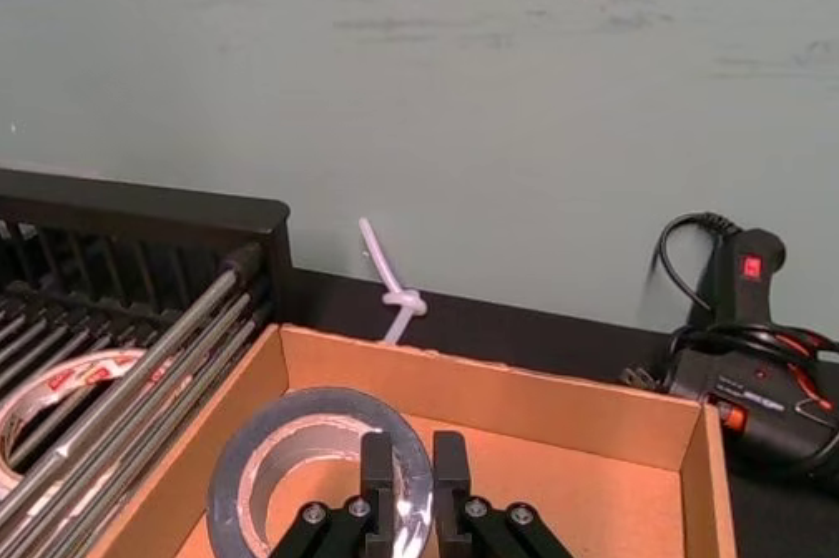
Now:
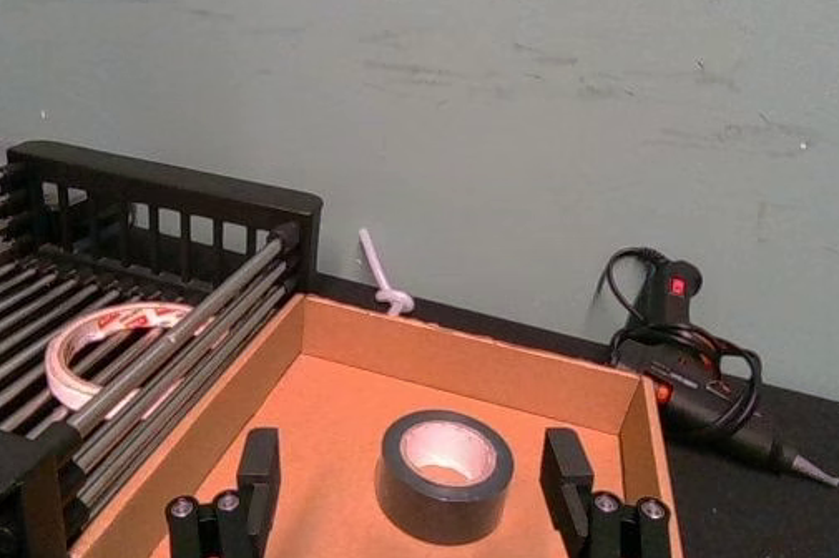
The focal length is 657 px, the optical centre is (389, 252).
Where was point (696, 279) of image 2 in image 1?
[779, 252]
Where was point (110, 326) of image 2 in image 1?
[65, 385]
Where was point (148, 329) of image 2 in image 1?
[110, 382]
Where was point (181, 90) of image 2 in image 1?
[139, 83]
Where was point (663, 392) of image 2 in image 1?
[736, 418]
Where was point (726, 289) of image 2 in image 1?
[823, 257]
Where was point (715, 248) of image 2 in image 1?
[802, 207]
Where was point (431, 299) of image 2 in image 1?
[450, 294]
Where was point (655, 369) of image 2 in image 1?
[723, 389]
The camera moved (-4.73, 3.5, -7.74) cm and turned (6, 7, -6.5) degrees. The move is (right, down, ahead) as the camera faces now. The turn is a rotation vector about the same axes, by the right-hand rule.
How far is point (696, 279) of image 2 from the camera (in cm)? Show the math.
Same point in image 1: (779, 252)
Lens distortion: small
With the camera's turn undone = (779, 252) rotated by (-6, -7, 6.5) degrees = (674, 356)
Shift in y = 356 - 279 = 77 px
Pixels from centre = 356 - 252 = 104 px
Depth = (focal length * move down - pixels from centre * move ahead) / shift = (657 * 3.5 - 104 * (-7.74)) / 77 = (2299.5 - (-804.96)) / 77 = 3104.46 / 77 = 40.3 cm
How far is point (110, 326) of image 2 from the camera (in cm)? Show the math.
Same point in image 1: (65, 385)
Lens distortion: small
With the camera's turn undone = (65, 385) rotated by (-6, -7, 6.5) degrees = (-71, 425)
Shift in x = -71 - 110 = -181 px
Pixels from centre = -71 - 389 = -460 px
Depth = (focal length * move right - pixels from centre * move ahead) / shift = (657 * (-4.73) - (-460) * (-7.74)) / (-181) = (-3107.61 - 3560.4) / (-181) = -6668.01 / (-181) = 36.8 cm
